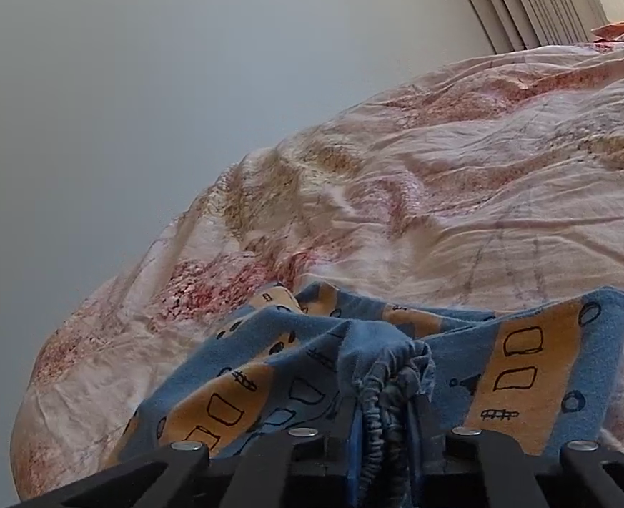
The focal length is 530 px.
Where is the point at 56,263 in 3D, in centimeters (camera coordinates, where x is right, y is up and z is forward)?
(-71.9, -1.9, 138.1)

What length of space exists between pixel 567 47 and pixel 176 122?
1234mm

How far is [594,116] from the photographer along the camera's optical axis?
39.0 cm

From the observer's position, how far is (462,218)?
0.347 meters

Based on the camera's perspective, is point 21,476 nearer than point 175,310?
Yes

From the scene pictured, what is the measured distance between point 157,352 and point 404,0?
7.348ft

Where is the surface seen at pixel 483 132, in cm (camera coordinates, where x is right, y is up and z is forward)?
(16.5, 12.1, 49.6)

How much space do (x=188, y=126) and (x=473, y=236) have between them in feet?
4.814

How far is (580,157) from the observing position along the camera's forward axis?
1.062 ft

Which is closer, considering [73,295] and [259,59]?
[73,295]

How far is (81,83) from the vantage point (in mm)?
1436

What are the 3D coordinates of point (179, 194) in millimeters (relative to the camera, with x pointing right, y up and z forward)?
(-409, 184, 1609)

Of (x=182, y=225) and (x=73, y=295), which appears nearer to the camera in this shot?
(x=182, y=225)

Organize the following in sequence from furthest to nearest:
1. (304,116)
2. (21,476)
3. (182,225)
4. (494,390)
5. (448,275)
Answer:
(304,116) → (182,225) → (21,476) → (448,275) → (494,390)

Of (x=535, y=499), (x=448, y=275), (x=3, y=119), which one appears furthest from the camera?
(x=3, y=119)

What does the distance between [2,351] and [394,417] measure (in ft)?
4.797

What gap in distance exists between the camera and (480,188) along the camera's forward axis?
39.5cm

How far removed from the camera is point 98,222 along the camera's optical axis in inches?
57.40

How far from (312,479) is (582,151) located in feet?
1.056

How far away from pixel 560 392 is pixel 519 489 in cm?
9.3

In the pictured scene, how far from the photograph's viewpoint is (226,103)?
1.715m

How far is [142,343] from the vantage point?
47.7 cm

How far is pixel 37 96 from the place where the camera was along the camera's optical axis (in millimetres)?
1359
